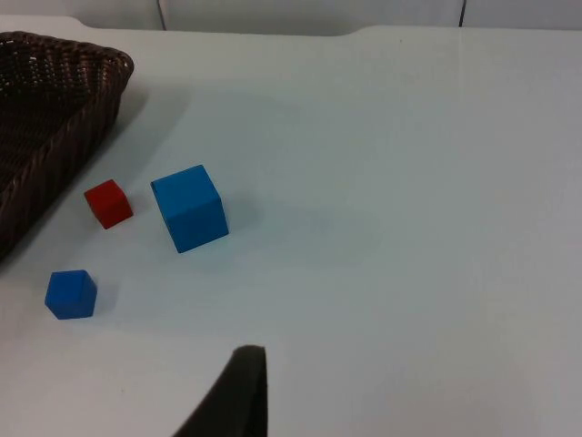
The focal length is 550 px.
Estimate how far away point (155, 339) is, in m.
0.441
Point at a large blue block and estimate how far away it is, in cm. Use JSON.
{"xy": [187, 207], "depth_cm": 46.6}
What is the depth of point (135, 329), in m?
0.448
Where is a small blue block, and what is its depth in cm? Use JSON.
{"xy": [71, 292], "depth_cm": 44.2}
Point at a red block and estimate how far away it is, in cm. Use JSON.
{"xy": [107, 201], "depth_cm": 50.6}
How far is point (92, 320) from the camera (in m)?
0.456
